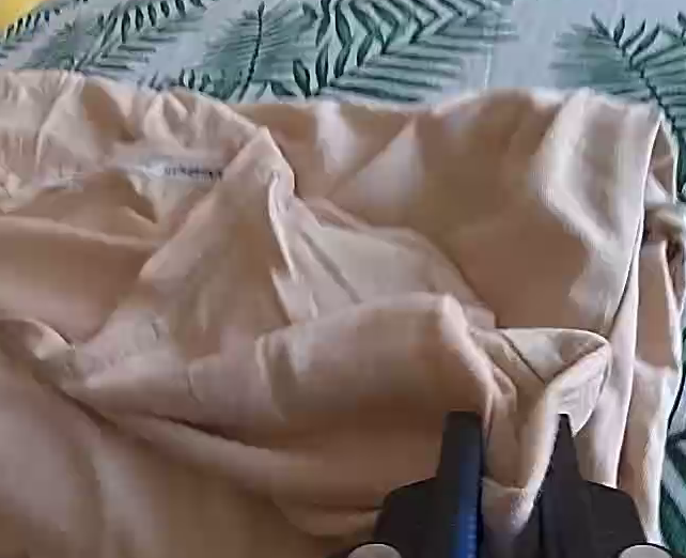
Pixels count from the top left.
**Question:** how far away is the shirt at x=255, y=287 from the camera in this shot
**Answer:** 15.7 centimetres

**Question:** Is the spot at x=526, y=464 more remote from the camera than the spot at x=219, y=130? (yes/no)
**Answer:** No

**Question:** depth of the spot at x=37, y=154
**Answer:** 24.0 centimetres

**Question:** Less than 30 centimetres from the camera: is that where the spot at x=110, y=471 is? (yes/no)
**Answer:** Yes

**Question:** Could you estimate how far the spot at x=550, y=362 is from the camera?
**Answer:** 11.3 centimetres

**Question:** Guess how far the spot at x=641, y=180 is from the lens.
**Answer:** 14.1 centimetres

